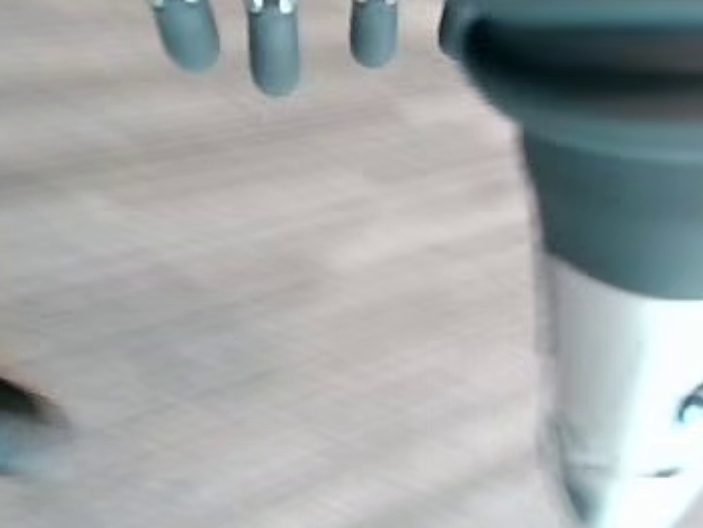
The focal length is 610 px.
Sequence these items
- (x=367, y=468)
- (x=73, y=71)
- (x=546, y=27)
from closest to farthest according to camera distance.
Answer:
(x=546, y=27) → (x=73, y=71) → (x=367, y=468)

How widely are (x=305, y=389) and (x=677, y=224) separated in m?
0.566

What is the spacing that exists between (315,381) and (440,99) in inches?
13.48

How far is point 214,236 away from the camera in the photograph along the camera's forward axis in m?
0.600

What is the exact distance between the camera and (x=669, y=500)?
0.524 feet

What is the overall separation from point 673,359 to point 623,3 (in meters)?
0.080

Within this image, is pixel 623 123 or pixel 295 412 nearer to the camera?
pixel 623 123

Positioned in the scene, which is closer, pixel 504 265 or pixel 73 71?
pixel 73 71

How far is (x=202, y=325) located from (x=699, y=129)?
549 mm

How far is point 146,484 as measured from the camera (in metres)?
0.600

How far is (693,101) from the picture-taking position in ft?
0.322

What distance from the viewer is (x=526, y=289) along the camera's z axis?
0.757m

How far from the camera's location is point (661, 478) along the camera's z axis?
0.507 feet

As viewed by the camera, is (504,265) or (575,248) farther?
(504,265)

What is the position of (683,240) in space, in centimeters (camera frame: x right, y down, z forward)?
(6.5, -0.5, 11.7)

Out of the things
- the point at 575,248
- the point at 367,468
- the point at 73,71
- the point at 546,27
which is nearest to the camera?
the point at 546,27

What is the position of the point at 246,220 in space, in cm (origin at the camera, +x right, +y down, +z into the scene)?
(-10.4, -4.6, 61.1)

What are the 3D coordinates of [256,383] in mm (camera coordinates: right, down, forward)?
(-94, 116, 632)

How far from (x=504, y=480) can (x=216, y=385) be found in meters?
0.380

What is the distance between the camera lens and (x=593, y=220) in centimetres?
12.4

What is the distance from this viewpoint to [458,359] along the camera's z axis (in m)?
0.727

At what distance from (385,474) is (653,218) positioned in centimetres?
63.1

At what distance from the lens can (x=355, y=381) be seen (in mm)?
676
